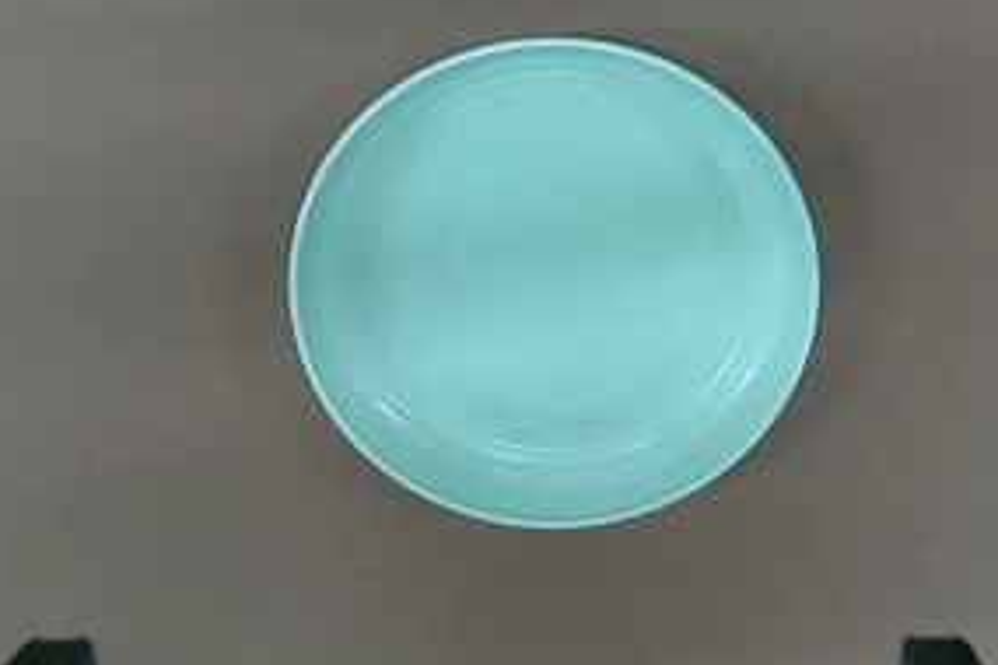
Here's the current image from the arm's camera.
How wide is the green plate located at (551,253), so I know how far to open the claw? 19.6 cm
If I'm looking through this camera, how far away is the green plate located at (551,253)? 52.2 cm
